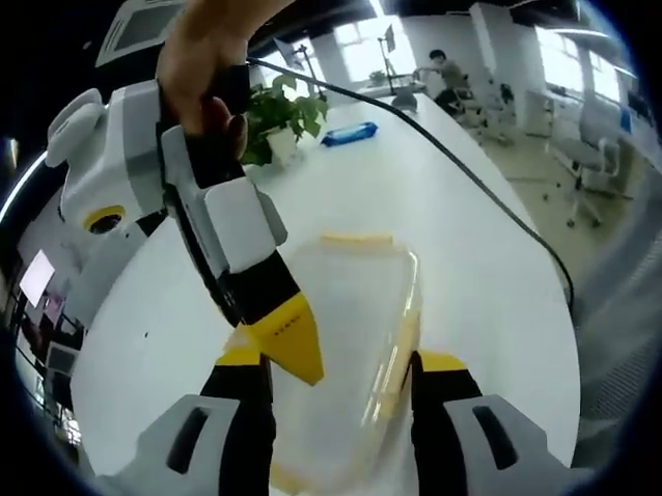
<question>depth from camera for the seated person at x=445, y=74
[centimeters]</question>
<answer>205.0 cm</answer>
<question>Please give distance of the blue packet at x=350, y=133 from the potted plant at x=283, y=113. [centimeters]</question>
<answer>21.4 cm</answer>
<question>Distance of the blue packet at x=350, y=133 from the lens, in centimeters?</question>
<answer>60.7 cm</answer>
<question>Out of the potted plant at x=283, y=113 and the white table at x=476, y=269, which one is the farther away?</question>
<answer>the potted plant</answer>
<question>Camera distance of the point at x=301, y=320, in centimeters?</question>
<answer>8.8 cm</answer>
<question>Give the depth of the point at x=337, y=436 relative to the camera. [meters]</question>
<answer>0.126 m</answer>
